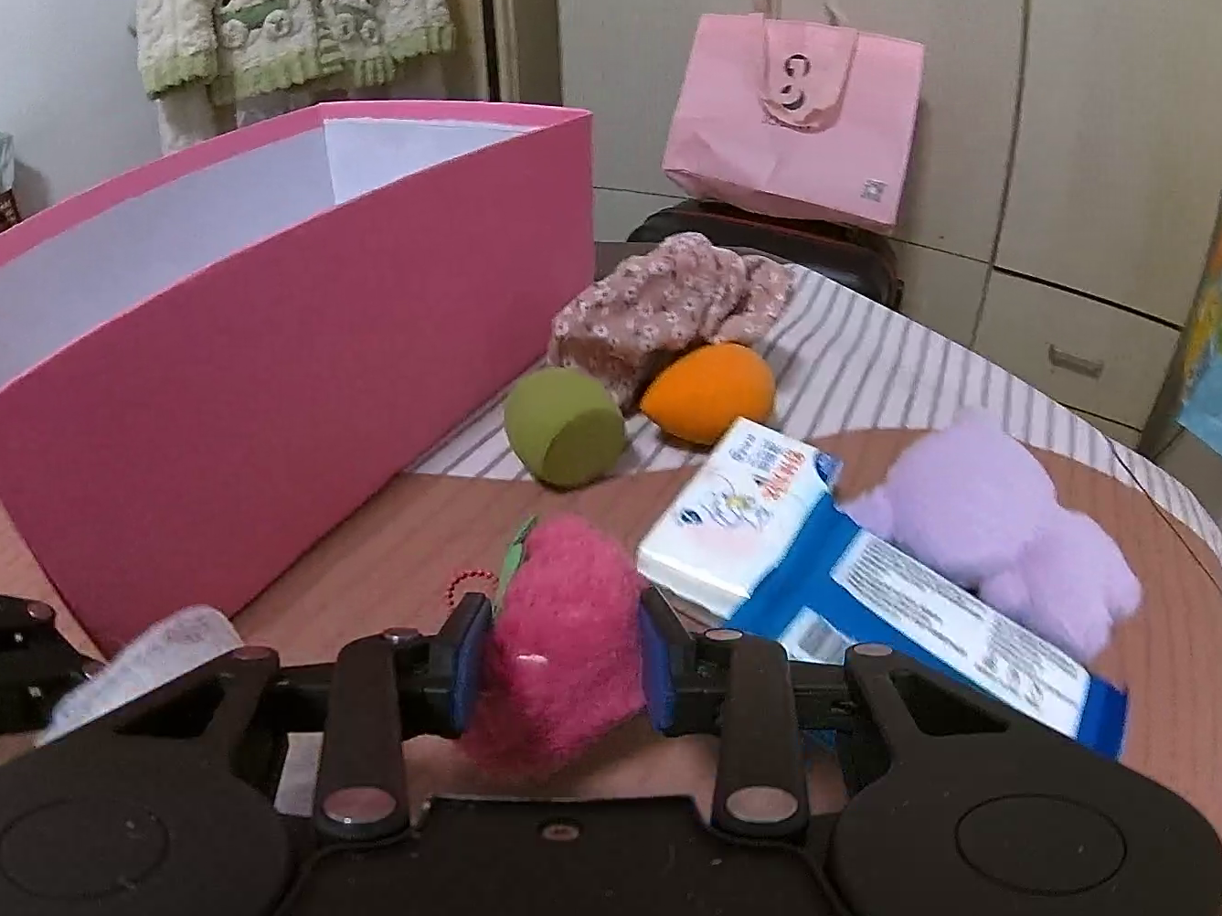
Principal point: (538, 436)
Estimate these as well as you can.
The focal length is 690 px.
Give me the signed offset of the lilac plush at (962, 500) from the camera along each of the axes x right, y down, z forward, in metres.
(0.132, 0.014, 0.196)
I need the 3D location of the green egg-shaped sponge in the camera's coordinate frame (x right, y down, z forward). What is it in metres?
(0.001, -0.012, 0.232)
